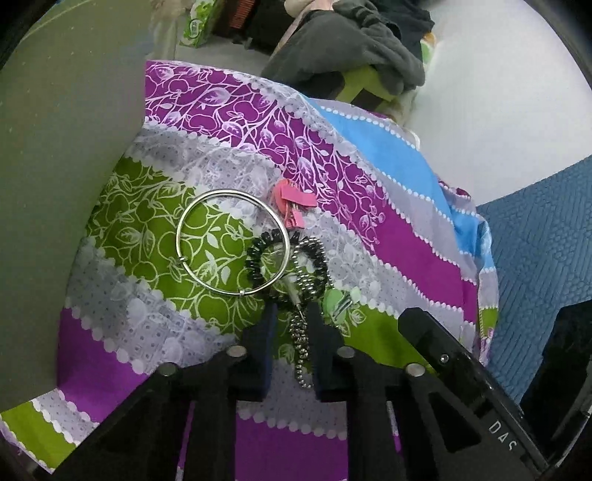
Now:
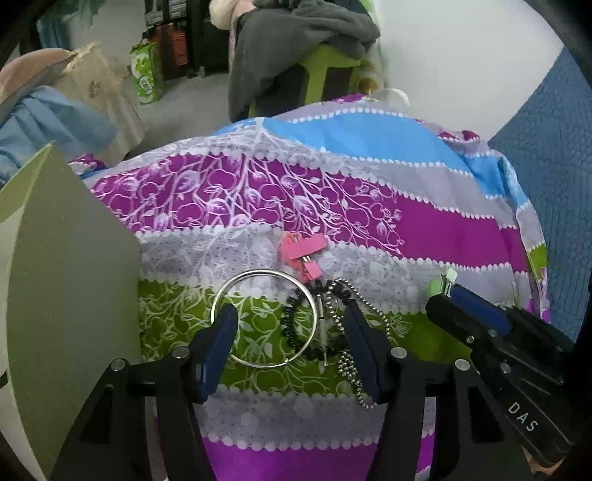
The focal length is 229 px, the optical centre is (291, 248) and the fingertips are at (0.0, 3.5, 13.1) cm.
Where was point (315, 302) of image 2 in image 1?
[288, 250]
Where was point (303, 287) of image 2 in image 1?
[284, 229]
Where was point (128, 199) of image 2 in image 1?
[154, 85]
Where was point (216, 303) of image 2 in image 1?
[192, 206]
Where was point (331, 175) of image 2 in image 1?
[340, 155]
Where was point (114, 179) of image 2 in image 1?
[153, 63]
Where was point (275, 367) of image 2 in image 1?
[225, 295]
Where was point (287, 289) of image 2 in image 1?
[264, 227]
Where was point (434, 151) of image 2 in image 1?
[429, 187]
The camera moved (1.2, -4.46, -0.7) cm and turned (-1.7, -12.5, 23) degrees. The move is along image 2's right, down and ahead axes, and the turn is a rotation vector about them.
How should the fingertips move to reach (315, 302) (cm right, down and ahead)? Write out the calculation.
Match in image 1: (288, 250)
Lens distortion: small
Corrected for the turn = (288, 250) rotated by (1.7, 12.5, -23) degrees = (337, 234)
Parallax in y = 234 - 302 = -68 px
Pixels from centre = 234 - 248 = -14 px
Depth = (focal length * move down - pixels from centre * move ahead) / parallax = (229 * (-4.46) - (-14) * (-0.7)) / (-68) = (-1021.34 - 9.8) / (-68) = -1031.14 / (-68) = 15.2 cm
Right of the camera: about 1.7 cm
Down from the camera: about 3.7 cm
From the fingertips = (right, down, depth) - fingertips = (1.7, 3.7, 15.2) - (0.0, 3.5, 13.1) = (1.7, 0.2, 2.1) cm
Between the fingers? no
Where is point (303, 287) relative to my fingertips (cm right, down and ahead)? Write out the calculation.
Match in image 1: (284, 229)
Lens distortion: small
Corrected for the turn = (284, 229) rotated by (1.7, 12.5, -23) degrees = (325, 216)
Parallax in y = 216 - 287 = -71 px
Pixels from centre = 216 - 248 = -32 px
Depth = (focal length * move down - pixels from centre * move ahead) / parallax = (229 * (-4.46) - (-32) * (-0.7)) / (-71) = (-1021.34 - 22.4) / (-71) = -1043.74 / (-71) = 14.7 cm
Right of the camera = (x - centre x) * depth / focal length = (303 - 291) * 14.7 / 229 = 0.8 cm
Down from the camera = (y - centre y) * depth / focal length = (287 - 248) * 14.7 / 229 = 2.5 cm
From the fingertips = (right, down, depth) - fingertips = (0.8, 2.5, 14.7) - (0.0, 3.5, 13.1) = (0.8, -1.0, 1.6) cm
Between the fingers? no
